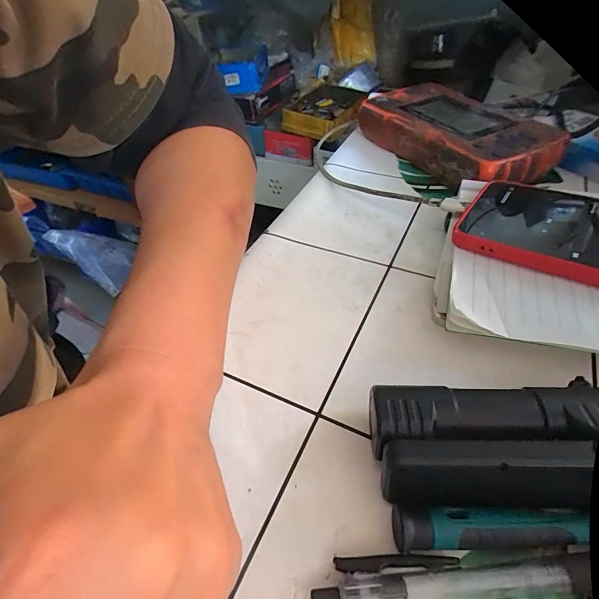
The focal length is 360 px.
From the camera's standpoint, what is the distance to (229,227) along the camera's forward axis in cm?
19.4

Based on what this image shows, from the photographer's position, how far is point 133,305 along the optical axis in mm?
142

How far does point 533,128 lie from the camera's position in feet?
0.987

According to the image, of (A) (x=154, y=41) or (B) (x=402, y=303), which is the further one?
(B) (x=402, y=303)

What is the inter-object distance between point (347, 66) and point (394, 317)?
71.9 centimetres

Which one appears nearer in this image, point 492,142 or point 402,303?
point 402,303

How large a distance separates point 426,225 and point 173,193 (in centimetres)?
18.5

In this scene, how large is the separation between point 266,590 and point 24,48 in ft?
0.764

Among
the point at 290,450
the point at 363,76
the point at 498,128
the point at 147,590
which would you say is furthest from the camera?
the point at 363,76

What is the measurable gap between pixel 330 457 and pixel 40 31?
0.219 metres

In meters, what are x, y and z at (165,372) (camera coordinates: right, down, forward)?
(-0.048, 0.026, 0.130)

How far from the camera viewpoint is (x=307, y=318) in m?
0.229

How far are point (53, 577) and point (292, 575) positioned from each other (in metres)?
0.102

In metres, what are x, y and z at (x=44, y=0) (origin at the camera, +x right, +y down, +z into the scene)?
(-0.100, -0.117, 0.141)

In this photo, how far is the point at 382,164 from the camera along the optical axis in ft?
1.166

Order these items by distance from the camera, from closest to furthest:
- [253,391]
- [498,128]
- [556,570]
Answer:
[556,570] < [253,391] < [498,128]

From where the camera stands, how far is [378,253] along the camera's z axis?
26.3 cm

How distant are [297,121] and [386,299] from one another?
1.582 ft

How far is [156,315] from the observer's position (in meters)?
0.143

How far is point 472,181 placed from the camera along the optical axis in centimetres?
27.5

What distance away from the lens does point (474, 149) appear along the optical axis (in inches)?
11.30

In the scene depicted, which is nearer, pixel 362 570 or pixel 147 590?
pixel 147 590

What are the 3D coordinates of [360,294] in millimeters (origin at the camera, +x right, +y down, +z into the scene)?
(40, -3, 237)
